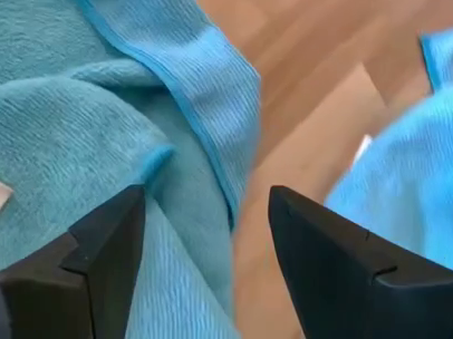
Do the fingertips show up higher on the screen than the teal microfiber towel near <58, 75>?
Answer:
Nope.
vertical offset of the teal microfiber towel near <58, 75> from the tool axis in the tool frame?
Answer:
3.2 cm up.
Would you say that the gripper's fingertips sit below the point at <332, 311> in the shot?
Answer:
Nope.
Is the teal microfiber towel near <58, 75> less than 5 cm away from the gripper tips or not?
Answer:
Nope.
